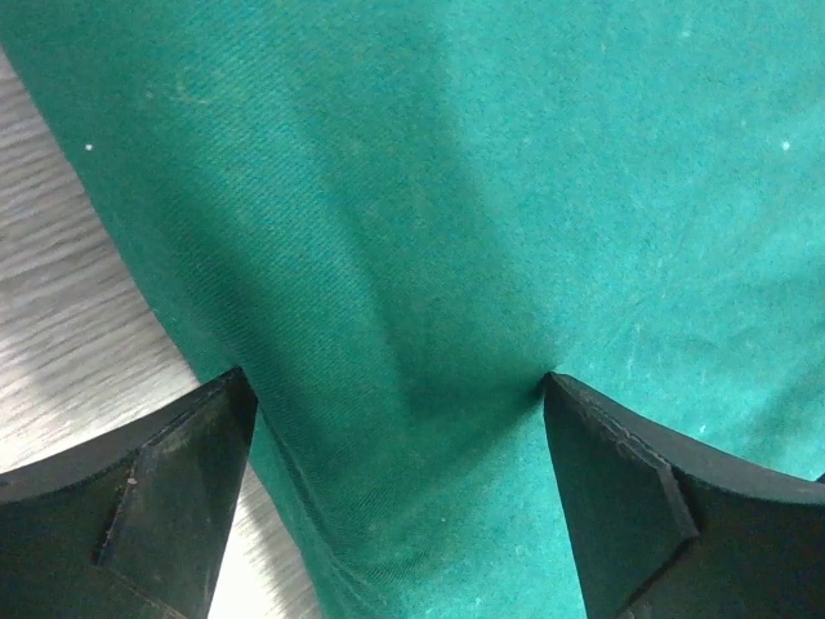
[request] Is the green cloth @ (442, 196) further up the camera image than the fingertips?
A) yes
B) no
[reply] A)
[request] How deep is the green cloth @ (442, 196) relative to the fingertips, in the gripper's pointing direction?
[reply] 0.021 m
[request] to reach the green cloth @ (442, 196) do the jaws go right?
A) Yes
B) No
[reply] A)
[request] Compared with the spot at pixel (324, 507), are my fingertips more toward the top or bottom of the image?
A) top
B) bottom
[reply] A)
